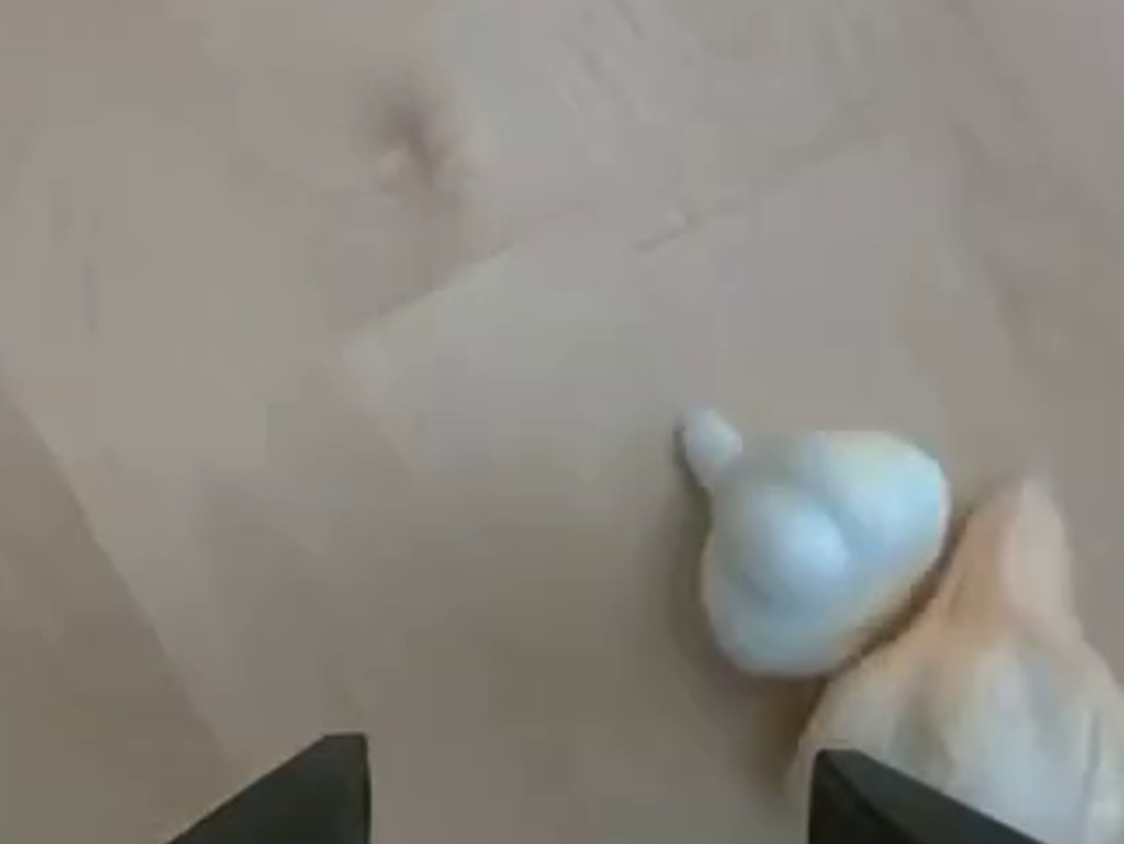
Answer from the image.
To put a marker next to the cream bulb near (999, 709) on the side farthest from the white garlic bulb near (814, 544), should it go on the right or left of the cream bulb near (999, 709) in the photo? Format: JSON
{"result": "right"}
Packing a shelf left to right in the order shown in the photo, does the white garlic bulb near (814, 544) go in after or before the cream bulb near (999, 709)? Format: JSON
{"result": "before"}
